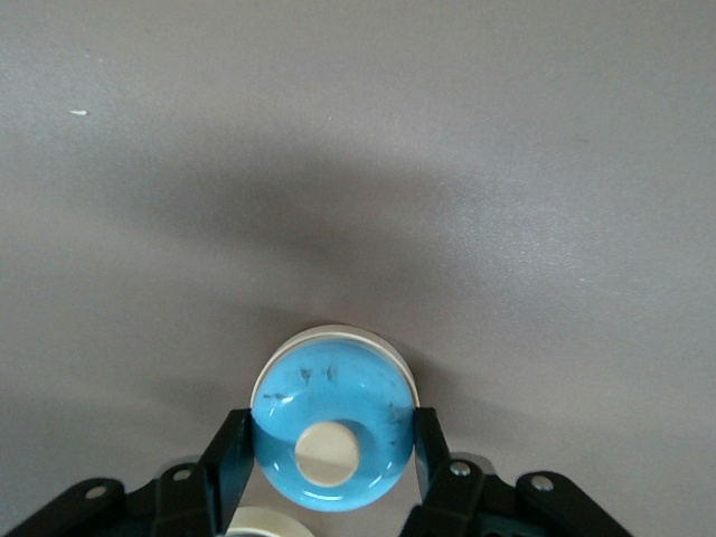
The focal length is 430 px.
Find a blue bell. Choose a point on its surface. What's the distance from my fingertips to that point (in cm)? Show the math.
Where the fingertips would meet: pixel (332, 427), depth ≈ 16.4 cm
Blue bell: pixel (331, 431), depth ≈ 12.9 cm
Ahead = object depth - fingertip depth = 12.9 - 16.4 = -3.5 cm
Right of the fingertips ≈ 0.2 cm
Down from the fingertips ≈ -1.2 cm
Straight-line distance = sqrt(ahead^2 + right^2 + down^2) = sqrt((-3.5)^2 + 0.2^2 + (-1.2)^2) = 3.7 cm
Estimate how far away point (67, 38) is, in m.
0.161
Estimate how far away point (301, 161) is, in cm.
16.1
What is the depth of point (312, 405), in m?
0.133
